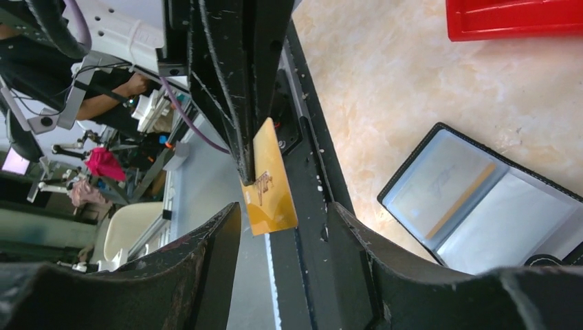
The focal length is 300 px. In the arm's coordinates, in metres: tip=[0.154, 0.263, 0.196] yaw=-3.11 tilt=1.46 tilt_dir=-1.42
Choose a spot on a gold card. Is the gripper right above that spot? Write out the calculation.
Gold card: pixel (268, 194)
Going straight down, the gripper lands at: (289, 210)
Gap right in the image ≈ -0.015 m
Gap up in the image ≈ 0.012 m
Image right, in the arm's axes = (cos(yaw), sin(yaw)) = (cos(-3.11), sin(-3.11)) = (-1.000, -0.032)
Image up, in the arm's axes = (-sin(yaw), cos(yaw)) = (0.032, -1.000)
Move = gap right * image right + gap up * image up = -0.015 * (-1.000, -0.032) + 0.012 * (0.032, -1.000) = (0.015, -0.012) m
New position = tip + move = (0.154, 0.263) + (0.015, -0.012) = (0.169, 0.251) m
Distance to move = sqrt(0.015^2 + (-0.012)^2) = 0.019 m
Lined up (within 0.02 m)? 0.019 < 0.02, so yes
